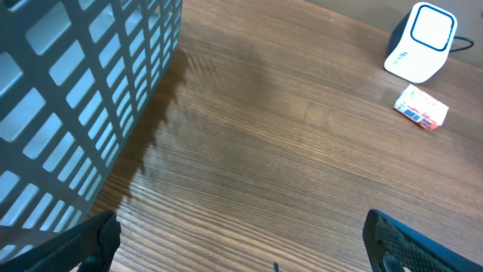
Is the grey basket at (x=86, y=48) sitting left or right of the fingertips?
Left
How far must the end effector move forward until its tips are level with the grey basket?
About 80 mm
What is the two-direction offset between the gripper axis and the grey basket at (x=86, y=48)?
Left 91 mm, up 56 mm
